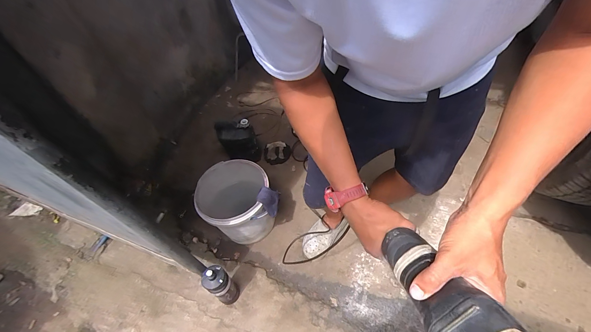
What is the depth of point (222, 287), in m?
0.909
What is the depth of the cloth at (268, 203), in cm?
101.6
